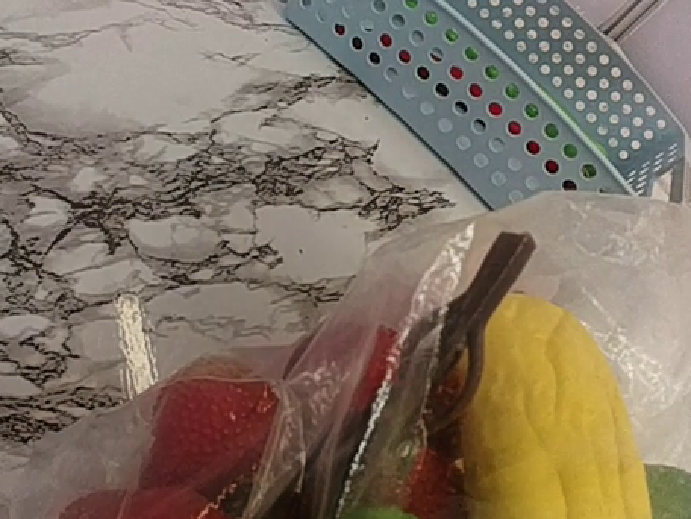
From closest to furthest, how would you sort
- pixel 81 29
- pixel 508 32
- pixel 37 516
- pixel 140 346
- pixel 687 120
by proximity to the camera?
pixel 37 516, pixel 140 346, pixel 81 29, pixel 508 32, pixel 687 120

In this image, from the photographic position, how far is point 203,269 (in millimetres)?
208

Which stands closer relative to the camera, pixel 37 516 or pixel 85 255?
pixel 37 516

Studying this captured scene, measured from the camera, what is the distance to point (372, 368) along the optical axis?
0.116 metres

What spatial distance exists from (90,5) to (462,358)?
0.924ft

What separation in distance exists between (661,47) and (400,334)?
0.831 metres

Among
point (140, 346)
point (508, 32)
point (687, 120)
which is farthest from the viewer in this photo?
point (687, 120)

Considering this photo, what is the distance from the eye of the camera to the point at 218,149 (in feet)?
0.795

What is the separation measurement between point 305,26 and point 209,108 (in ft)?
0.339

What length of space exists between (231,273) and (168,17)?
0.174m

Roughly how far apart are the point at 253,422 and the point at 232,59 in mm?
233

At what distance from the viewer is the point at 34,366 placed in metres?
0.158

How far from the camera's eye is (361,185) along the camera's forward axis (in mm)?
273

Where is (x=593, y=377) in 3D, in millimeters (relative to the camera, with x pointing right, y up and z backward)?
(63, -29, -117)

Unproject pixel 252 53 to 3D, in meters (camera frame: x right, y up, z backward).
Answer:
(-0.055, 0.124, -0.288)

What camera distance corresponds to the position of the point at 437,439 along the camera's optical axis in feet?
0.375

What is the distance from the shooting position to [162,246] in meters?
0.205

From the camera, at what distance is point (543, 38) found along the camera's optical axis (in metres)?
0.403

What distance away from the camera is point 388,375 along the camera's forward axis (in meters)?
0.114

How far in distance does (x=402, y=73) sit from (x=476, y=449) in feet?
0.773

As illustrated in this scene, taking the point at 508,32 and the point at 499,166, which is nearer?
the point at 499,166

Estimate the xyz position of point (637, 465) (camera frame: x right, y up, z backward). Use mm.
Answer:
(74, -50, -107)

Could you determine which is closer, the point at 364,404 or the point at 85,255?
the point at 364,404
